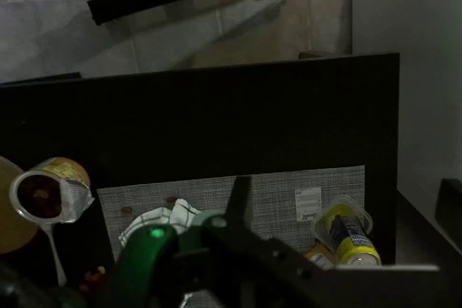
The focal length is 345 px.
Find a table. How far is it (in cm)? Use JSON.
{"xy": [187, 133], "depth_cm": 54.7}
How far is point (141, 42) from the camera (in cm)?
120.3
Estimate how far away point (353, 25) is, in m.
1.146
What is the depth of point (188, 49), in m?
1.224
